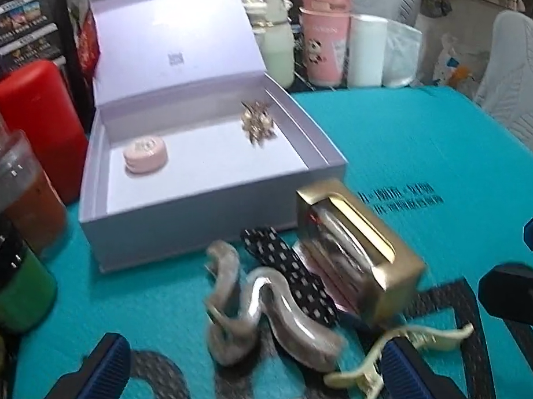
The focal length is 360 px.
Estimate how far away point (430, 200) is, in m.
0.328
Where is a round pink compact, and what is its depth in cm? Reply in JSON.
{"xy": [146, 155], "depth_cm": 36.5}
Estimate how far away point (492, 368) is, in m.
0.201
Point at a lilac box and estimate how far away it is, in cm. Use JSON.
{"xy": [182, 61], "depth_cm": 41.2}
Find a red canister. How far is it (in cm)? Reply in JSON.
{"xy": [33, 100], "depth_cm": 27.6}
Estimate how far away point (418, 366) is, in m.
0.090
